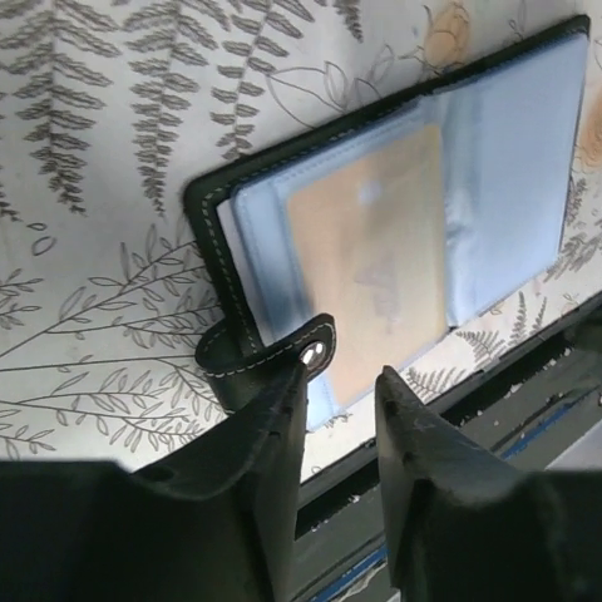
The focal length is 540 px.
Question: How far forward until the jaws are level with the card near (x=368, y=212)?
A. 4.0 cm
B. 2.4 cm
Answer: A

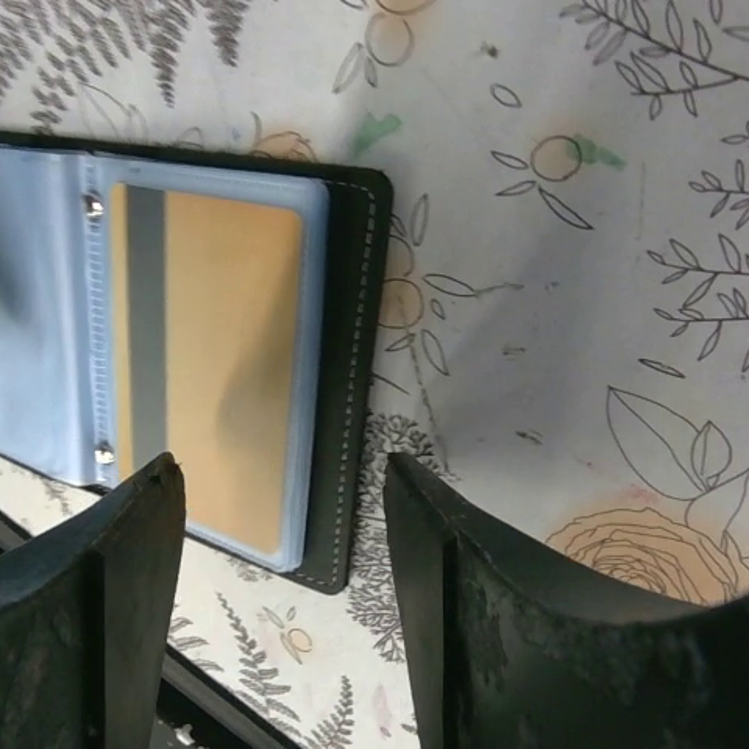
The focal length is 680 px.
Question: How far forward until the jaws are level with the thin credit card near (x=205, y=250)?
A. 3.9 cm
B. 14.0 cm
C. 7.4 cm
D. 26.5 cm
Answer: A

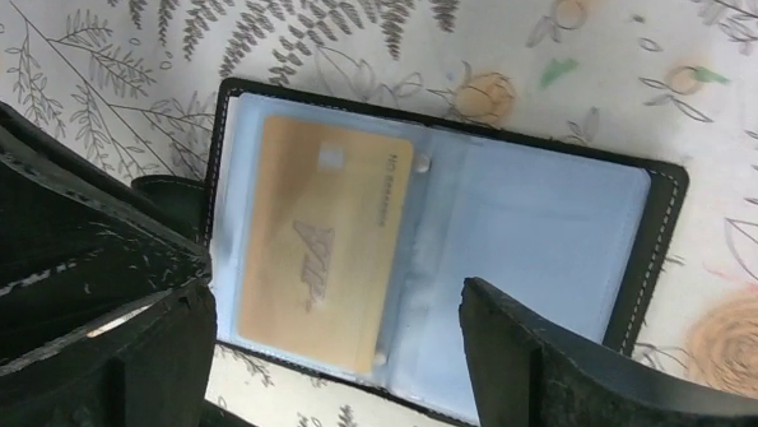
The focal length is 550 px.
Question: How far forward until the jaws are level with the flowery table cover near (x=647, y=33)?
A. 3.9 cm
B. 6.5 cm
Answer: B

